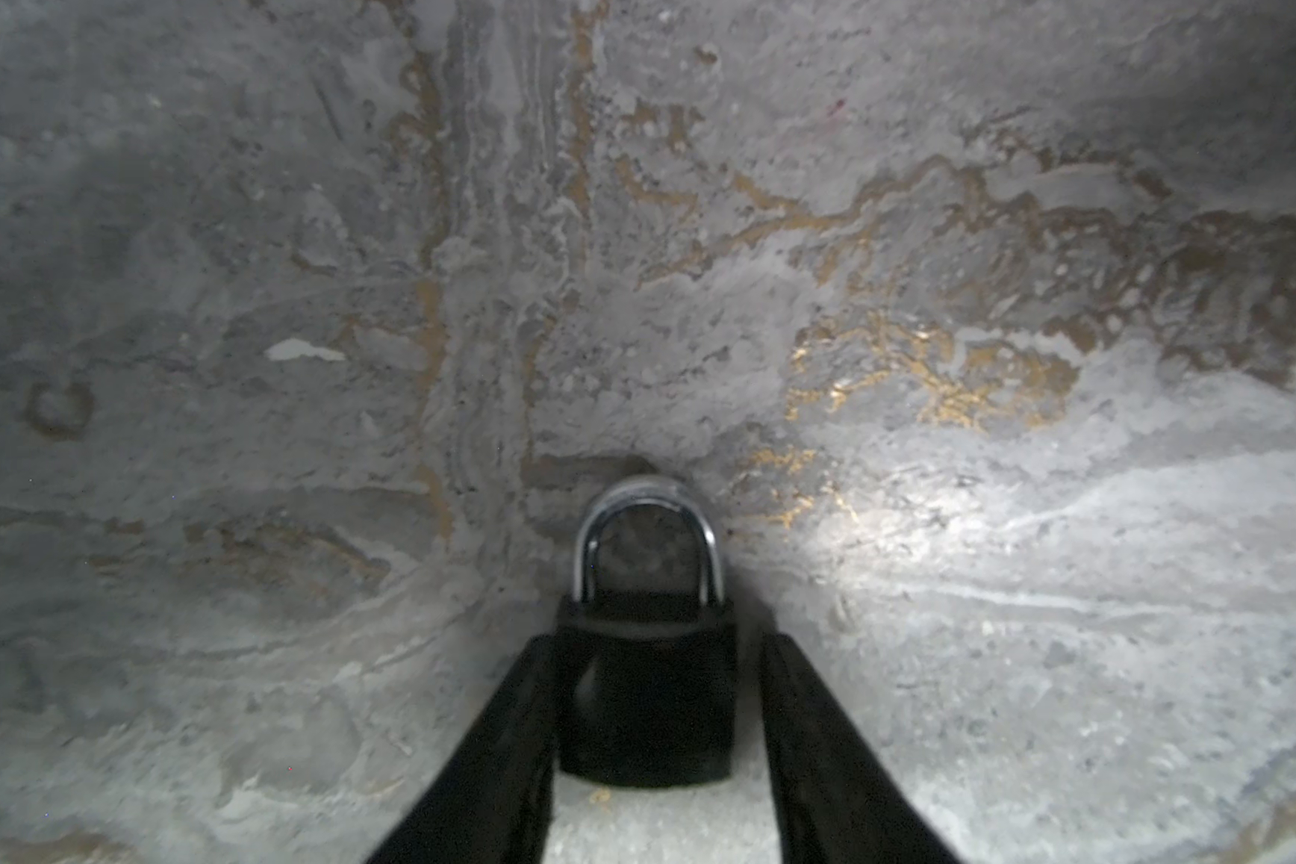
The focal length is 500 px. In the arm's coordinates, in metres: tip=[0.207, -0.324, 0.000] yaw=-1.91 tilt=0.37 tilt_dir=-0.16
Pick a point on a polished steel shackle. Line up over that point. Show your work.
Polished steel shackle: pixel (648, 488)
Spot straight below the gripper: (658, 677)
Error right in the image ≈ -0.001 m
Error up in the image ≈ 0.034 m
Image right, in the arm's axes = (cos(yaw), sin(yaw)) = (cos(-1.91), sin(-1.91)) = (-0.333, -0.943)
Image up, in the arm's axes = (-sin(yaw), cos(yaw)) = (0.943, -0.333)
Move = error right · image right + error up · image up = -0.001 · (-0.333, -0.943) + 0.034 · (0.943, -0.333) = (0.032, -0.010) m
Goal = tip + move = (0.207, -0.324) + (0.032, -0.010) = (0.239, -0.334) m
Length of the move = √(0.032² + (-0.010)²) = 0.034 m
Lined up already (within 0.02 m)? 0.034 ≥ 0.02, so no
